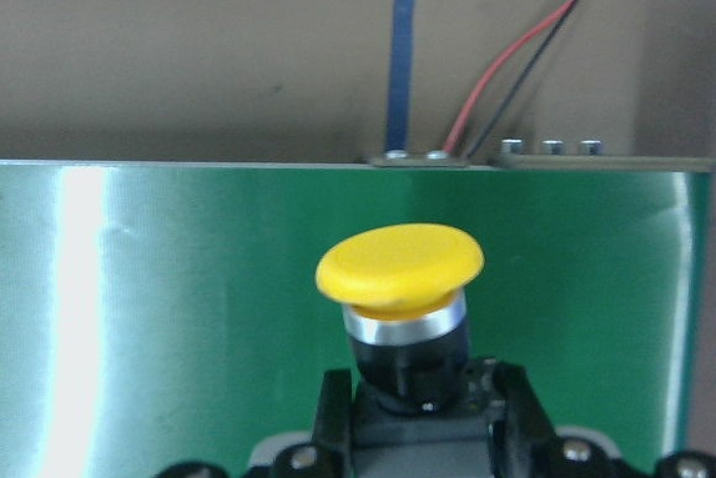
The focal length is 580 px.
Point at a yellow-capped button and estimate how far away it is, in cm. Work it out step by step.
Pixel: (397, 272)
Edge pixels: (317, 271), (479, 271)
Apparent size = 479 − 317 = 162 px
Physical size ≈ 4.2 cm
Distance = focal length × physical size ÷ apparent size = 580 × 4.2 ÷ 162 = 15.0 cm
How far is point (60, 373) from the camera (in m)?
0.20
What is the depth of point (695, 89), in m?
0.27
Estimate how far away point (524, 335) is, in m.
0.21
